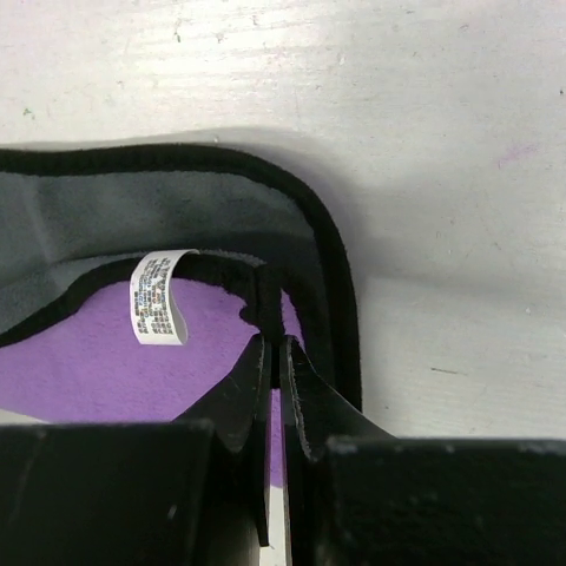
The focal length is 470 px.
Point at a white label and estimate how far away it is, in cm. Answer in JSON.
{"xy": [157, 318], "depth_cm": 15.9}
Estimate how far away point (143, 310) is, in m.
0.159
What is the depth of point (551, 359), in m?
0.163
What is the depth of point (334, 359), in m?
0.188
